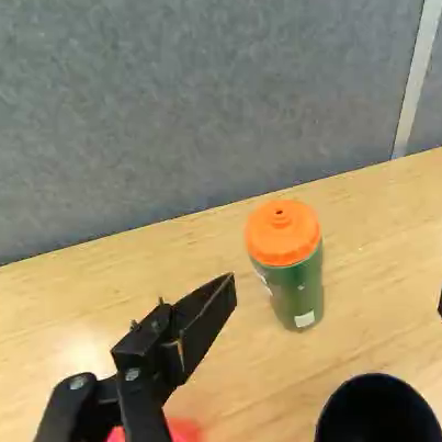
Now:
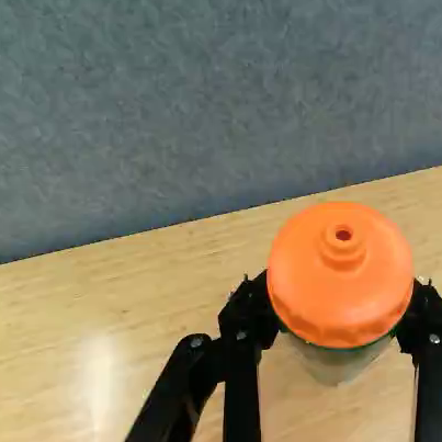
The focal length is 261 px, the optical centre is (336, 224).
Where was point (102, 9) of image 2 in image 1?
[94, 57]
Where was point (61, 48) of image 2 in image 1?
[63, 86]
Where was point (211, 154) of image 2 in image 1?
[183, 161]
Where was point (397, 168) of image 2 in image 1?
[345, 166]
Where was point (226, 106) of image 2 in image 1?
[193, 123]
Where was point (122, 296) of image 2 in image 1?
[113, 281]
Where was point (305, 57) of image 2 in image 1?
[252, 83]
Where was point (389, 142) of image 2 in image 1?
[333, 145]
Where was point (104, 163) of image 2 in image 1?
[95, 173]
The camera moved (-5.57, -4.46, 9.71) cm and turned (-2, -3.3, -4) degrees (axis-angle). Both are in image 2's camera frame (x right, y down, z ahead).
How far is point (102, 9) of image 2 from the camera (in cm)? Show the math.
Match in image 1: (94, 57)
Lens distortion: too large to triangulate
Depth by eye ≈ 22.6 cm
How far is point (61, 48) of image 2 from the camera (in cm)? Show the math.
Match in image 1: (63, 86)
Lens distortion: too large to triangulate
Depth by eye ≈ 23.6 cm
